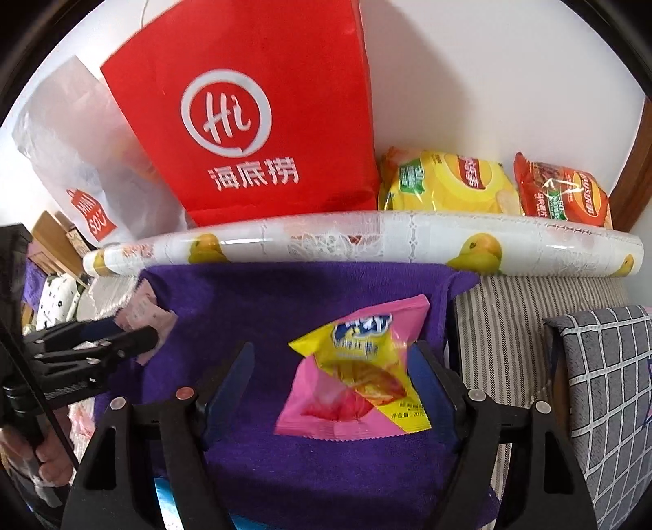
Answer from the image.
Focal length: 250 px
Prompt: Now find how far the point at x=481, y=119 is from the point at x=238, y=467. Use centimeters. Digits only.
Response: 43.3

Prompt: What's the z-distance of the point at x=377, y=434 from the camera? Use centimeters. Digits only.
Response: 13.6

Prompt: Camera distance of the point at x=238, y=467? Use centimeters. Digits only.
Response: 15.0

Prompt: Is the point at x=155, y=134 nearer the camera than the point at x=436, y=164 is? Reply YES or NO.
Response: YES

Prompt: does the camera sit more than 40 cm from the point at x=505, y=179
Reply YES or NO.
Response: NO

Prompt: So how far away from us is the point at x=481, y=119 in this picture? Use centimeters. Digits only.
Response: 21.8

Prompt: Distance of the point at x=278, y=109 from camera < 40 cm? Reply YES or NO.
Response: YES

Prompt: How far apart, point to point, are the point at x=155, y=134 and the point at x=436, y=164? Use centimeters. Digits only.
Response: 28.7

